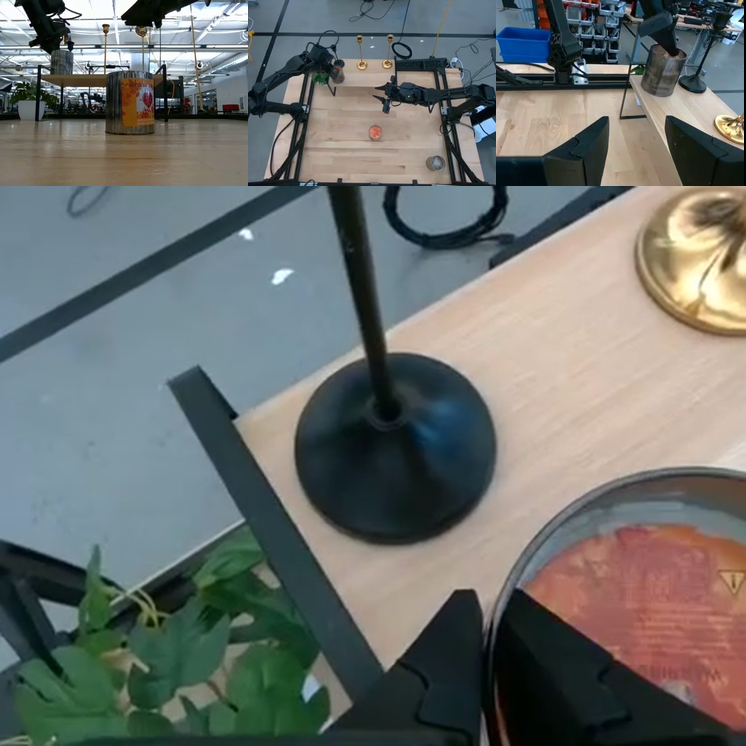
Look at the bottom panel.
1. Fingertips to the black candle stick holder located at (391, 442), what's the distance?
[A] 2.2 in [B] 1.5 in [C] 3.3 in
C
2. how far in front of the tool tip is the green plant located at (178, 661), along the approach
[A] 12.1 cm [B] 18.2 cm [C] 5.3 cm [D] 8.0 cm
D
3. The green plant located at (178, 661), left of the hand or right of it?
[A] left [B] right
A
